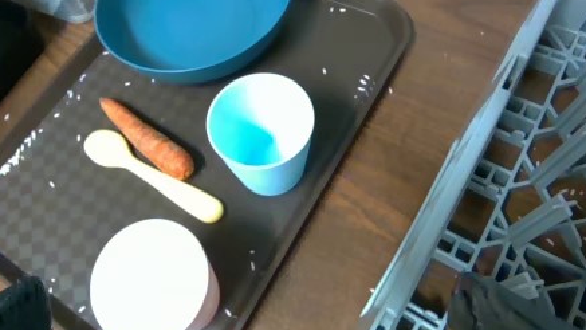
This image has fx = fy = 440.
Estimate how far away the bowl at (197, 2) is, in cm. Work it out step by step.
Actual size ≈ 19.3 cm
Opposite edges: (97, 2), (288, 2)
Apparent size = 288 - 97 = 191 px
Depth = focal length * actual size / apparent size = 440 * 19.3 / 191 = 44.5 cm
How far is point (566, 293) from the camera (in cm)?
28.6
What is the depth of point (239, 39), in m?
0.442
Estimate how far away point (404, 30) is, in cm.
41.6
